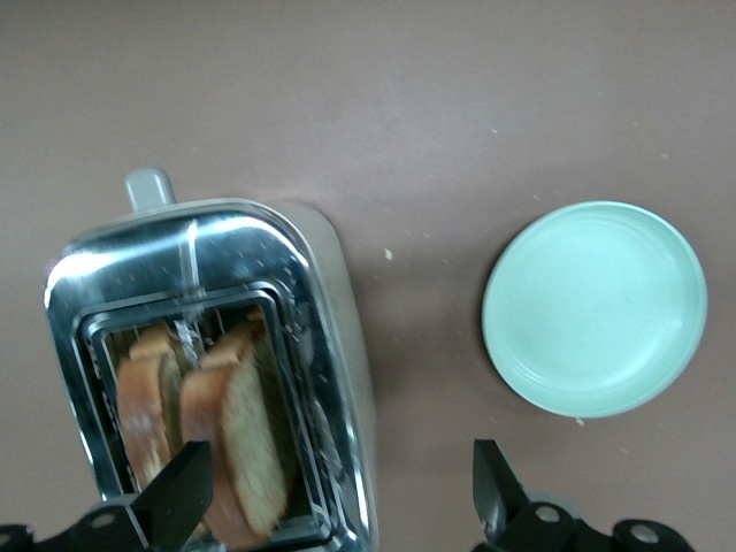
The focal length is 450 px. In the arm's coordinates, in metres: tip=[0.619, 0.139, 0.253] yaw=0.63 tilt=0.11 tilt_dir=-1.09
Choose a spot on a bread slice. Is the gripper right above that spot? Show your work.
Bread slice: pixel (234, 407)
Spot straight below the gripper: (365, 294)
Offset right in the picture ≈ -0.058 m
Offset up in the picture ≈ -0.008 m
Picture right, in the arm's axes = (cos(yaw), sin(yaw)) = (cos(0.63), sin(0.63)) = (0.808, 0.589)
Picture up, in the arm's axes = (-sin(yaw), cos(yaw)) = (-0.589, 0.808)
Move = offset right × picture right + offset up × picture up = -0.058 × (0.808, 0.589) + (-0.008) × (-0.589, 0.808) = (-0.042, -0.041) m
Goal = tip + move = (0.619, 0.139) + (-0.042, -0.041) = (0.577, 0.098) m
Distance to move = √((-0.042)² + (-0.041)²) = 0.059 m
Lined up (within 0.02 m)? 0.059 ≥ 0.02, so no
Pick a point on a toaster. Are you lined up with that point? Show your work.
Toaster: pixel (198, 265)
Spot straight below the gripper: (365, 294)
Offset right in the picture ≈ -0.079 m
Offset up in the picture ≈ 0.059 m
Picture right, in the arm's axes = (cos(yaw), sin(yaw)) = (cos(0.63), sin(0.63)) = (0.808, 0.589)
Picture up, in the arm's axes = (-sin(yaw), cos(yaw)) = (-0.589, 0.808)
Move = offset right × picture right + offset up × picture up = -0.079 × (0.808, 0.589) + 0.059 × (-0.589, 0.808) = (-0.099, 0.001) m
Goal = tip + move = (0.619, 0.139) + (-0.099, 0.001) = (0.520, 0.140) m
Distance to move = √((-0.099)² + 0.001²) = 0.099 m
Lined up (within 0.02 m)? 0.099 ≥ 0.02, so no
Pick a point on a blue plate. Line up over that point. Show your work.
Blue plate: pixel (596, 298)
Spot straight below the gripper: (365, 294)
Offset right in the picture ≈ 0.215 m
Offset up in the picture ≈ -0.008 m
Picture right, in the arm's axes = (cos(yaw), sin(yaw)) = (cos(0.63), sin(0.63)) = (0.808, 0.589)
Picture up, in the arm's axes = (-sin(yaw), cos(yaw)) = (-0.589, 0.808)
Move = offset right × picture right + offset up × picture up = 0.215 × (0.808, 0.589) + (-0.008) × (-0.589, 0.808) = (0.178, 0.120) m
Goal = tip + move = (0.619, 0.139) + (0.178, 0.120) = (0.797, 0.259) m
Distance to move = √(0.178² + 0.120²) = 0.215 m
Already lined up (within 0.02 m)? 0.215 ≥ 0.02, so no
